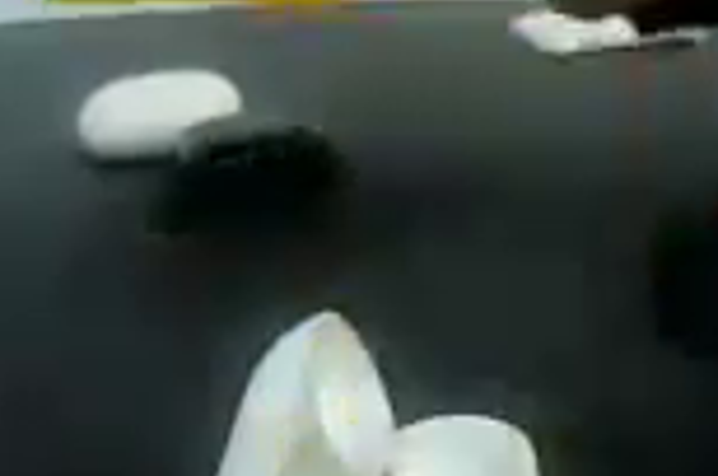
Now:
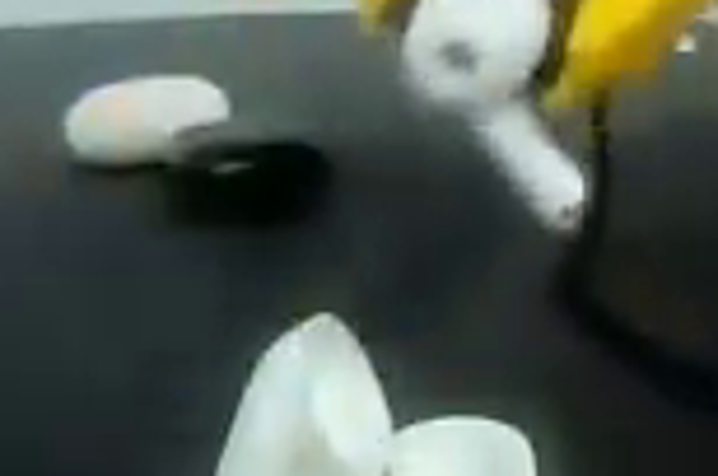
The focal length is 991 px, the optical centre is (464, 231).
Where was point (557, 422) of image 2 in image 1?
[563, 419]
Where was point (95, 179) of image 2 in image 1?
[107, 173]
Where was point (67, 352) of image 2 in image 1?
[75, 348]
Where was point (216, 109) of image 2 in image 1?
[228, 103]
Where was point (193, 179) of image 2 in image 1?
[203, 173]
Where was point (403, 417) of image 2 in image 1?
[405, 415]
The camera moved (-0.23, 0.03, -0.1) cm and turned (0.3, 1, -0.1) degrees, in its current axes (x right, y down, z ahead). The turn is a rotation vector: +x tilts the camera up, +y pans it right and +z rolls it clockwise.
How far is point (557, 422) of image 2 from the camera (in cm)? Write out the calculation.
In image 1: (563, 419)
Lens distortion: small
With the camera's turn undone = (563, 419) rotated by (-0.3, -1, 0.1) degrees = (545, 424)
Parallax in x = 545 - 557 = -12 px
Pixels from centre = 545 - 464 = 81 px
Depth = (focal length * move right - pixels from centre * move ahead) / parallax = (991 * (-0.23) - 81 * (-0.1)) / (-12) = (-227.93 - (-8.1)) / (-12) = -219.83 / (-12) = 18.3 cm
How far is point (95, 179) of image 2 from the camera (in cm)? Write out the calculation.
In image 1: (107, 173)
Lens distortion: too large to triangulate
Depth ~ 34.7 cm
